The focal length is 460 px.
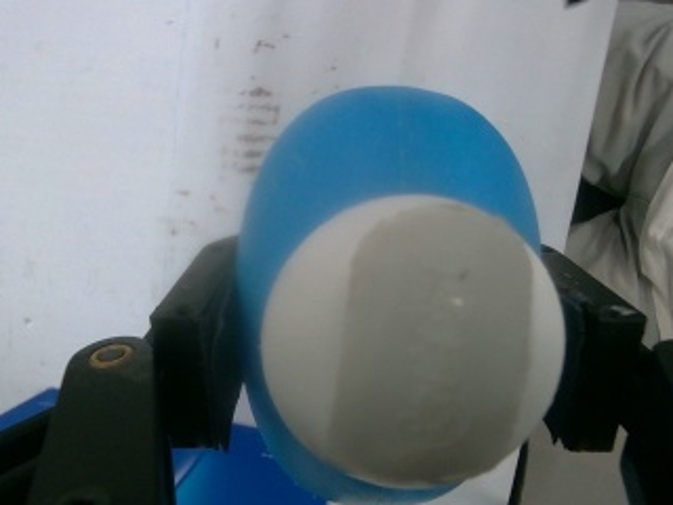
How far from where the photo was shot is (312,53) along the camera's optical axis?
32.9 cm

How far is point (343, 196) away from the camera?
7.4 cm

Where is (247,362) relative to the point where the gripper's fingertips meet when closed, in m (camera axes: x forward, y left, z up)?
(-0.027, 0.025, -0.013)

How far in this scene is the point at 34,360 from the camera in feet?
1.23

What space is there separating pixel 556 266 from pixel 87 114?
36.2cm

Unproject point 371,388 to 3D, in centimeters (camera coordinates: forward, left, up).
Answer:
(6.7, -0.5, -2.0)

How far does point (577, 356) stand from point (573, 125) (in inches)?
11.57

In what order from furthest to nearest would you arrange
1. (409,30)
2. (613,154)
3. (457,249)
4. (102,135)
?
(613,154), (102,135), (409,30), (457,249)

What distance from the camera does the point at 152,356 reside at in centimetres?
7.3

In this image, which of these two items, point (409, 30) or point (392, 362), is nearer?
point (392, 362)

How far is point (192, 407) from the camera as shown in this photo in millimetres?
76

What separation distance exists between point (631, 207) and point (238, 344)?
0.50 meters

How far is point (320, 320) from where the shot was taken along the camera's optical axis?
0.07 metres

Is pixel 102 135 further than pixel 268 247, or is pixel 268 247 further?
pixel 102 135

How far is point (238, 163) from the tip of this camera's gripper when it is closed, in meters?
0.25

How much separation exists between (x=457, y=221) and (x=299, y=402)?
3.6cm

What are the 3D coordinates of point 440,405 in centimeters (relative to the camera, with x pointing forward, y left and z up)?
(6.7, -1.5, -2.2)

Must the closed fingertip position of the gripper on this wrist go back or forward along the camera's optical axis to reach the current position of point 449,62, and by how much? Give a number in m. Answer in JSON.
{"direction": "forward", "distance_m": 0.210}

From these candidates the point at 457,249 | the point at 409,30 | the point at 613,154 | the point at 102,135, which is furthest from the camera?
the point at 613,154

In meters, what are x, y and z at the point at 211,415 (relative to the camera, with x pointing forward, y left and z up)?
(0.077, 0.021, -0.028)

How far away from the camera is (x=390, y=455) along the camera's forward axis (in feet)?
0.23

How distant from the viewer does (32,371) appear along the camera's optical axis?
376mm

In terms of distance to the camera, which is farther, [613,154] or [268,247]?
[613,154]

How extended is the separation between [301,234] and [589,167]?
1.628ft

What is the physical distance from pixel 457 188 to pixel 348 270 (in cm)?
2.5

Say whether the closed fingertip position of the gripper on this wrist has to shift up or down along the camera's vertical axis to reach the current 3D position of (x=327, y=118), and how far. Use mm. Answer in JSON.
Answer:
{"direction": "up", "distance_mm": 34}

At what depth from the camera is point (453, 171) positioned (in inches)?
3.06
